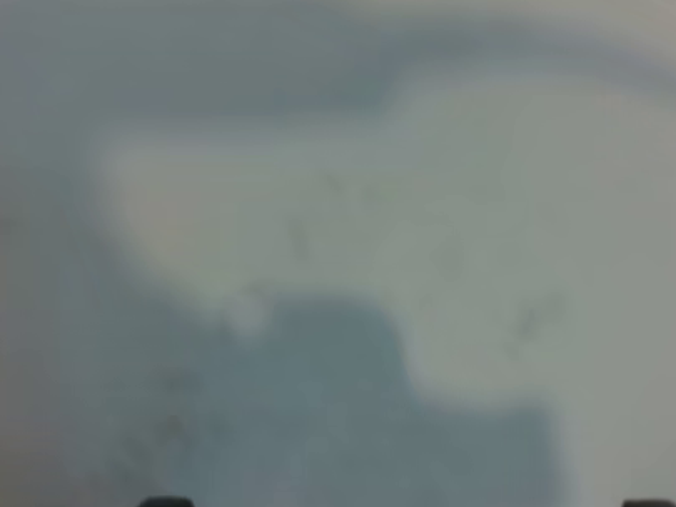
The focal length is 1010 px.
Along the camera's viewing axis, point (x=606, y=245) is 9 inches out.
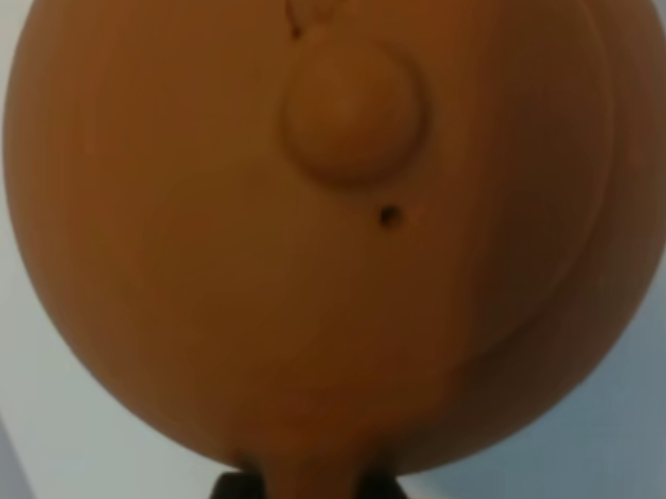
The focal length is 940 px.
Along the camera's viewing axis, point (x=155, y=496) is 15 inches out.
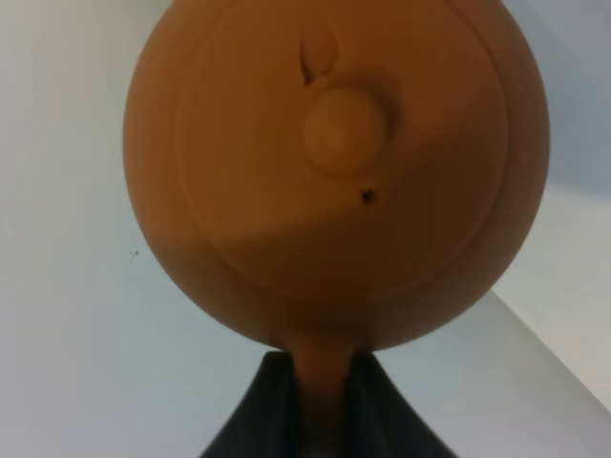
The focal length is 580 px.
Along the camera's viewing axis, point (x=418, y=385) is 15 inches out.
